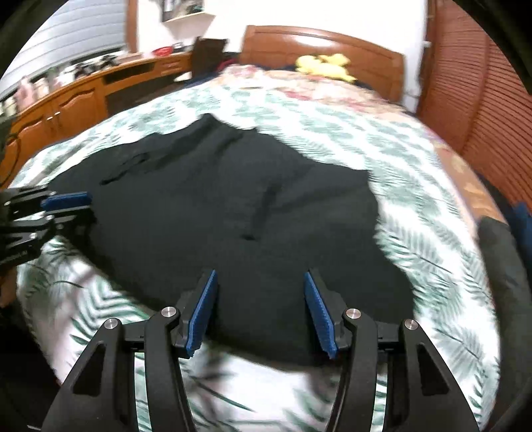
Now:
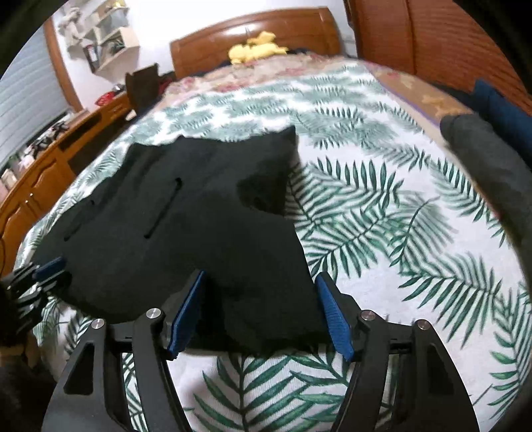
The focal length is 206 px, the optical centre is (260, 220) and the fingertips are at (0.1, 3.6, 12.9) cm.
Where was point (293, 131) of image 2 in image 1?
[366, 175]
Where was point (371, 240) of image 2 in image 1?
[417, 297]
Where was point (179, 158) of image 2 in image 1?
[264, 153]
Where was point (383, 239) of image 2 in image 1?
[424, 300]
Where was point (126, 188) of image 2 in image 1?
[200, 159]
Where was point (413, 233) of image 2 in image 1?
[442, 302]
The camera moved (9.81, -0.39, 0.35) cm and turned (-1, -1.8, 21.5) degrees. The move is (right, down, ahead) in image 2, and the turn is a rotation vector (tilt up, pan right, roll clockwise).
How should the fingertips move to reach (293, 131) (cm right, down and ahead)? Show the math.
Same point in image 1: (366, 175)
Lens distortion: too large to triangulate
Depth ≈ 30.1 cm
Right of the camera ≈ 5.3 cm
Down from the camera ≈ -14.2 cm
Offset = (right, down, depth) - fingertips = (5.3, -14.2, 30.1) - (0.1, 3.6, 12.9) = (5.2, -17.8, 17.2) cm
Between the fingers? no
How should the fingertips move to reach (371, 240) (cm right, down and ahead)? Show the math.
Same point in image 1: (417, 297)
Lens distortion: too large to triangulate
Depth ≈ 15.0 cm
Right of the camera ≈ 9.1 cm
Down from the camera ≈ 1.6 cm
Offset = (right, down, depth) - fingertips = (9.1, 1.6, 15.0) - (0.1, 3.6, 12.9) = (9.0, -2.0, 2.1) cm
Between the fingers? no
